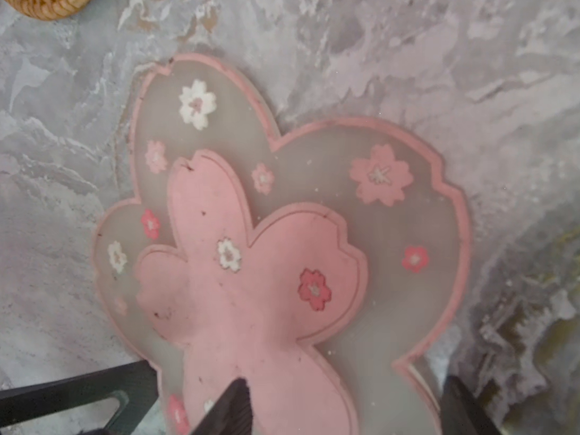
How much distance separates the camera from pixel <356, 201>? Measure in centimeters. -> I'd estimate 9.3cm.
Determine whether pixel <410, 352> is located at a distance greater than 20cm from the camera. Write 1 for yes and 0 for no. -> 0
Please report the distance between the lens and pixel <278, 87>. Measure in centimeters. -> Its depth is about 10.0cm.
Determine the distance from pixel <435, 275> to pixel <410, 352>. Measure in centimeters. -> It comes to 2.2cm.
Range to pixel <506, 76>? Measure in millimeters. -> Pixel <506, 76> sits about 69mm away.
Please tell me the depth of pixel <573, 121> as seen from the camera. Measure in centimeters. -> 6.5cm, roughly.
